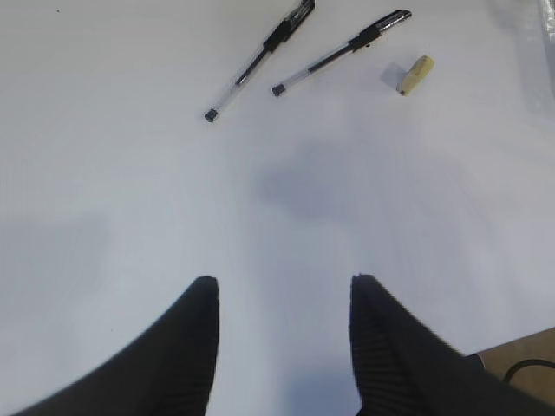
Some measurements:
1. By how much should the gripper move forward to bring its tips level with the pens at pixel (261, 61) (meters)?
0.285 meters.
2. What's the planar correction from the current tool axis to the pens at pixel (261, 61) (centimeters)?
Left 1.9 centimeters / up 4.7 centimeters.
